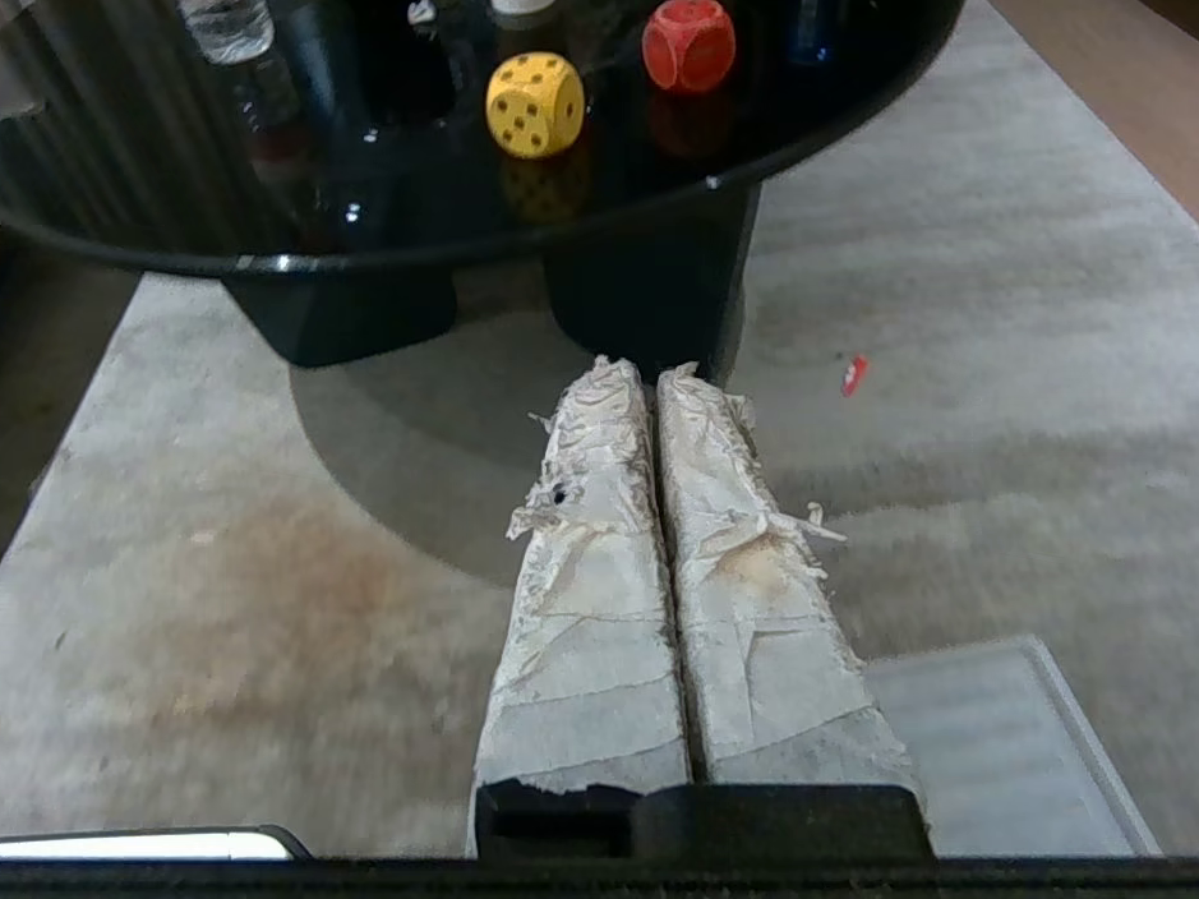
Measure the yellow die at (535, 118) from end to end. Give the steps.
True size ≈ 6.6 cm
Endpoints: (535, 52), (535, 157)
Size in the image = 157 - 52 = 105 px
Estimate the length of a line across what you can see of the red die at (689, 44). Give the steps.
True size ≈ 6.5 cm
Endpoints: (642, 44), (734, 44)
Size in the image = 734 - 642 = 92 px
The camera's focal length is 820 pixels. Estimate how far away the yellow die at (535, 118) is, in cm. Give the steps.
Depth = focal length * true size / size in the image = 820 * 6.6 / 105 = 51.5 cm
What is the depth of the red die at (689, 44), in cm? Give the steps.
Depth = focal length * true size / size in the image = 820 * 6.5 / 92 = 57.9 cm
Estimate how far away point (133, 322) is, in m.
1.220
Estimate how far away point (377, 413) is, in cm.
103.5
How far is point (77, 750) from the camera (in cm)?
78.5
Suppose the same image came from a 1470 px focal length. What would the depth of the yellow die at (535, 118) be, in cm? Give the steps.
Depth = focal length * true size / size in the image = 1470 * 6.6 / 105 = 92.4 cm
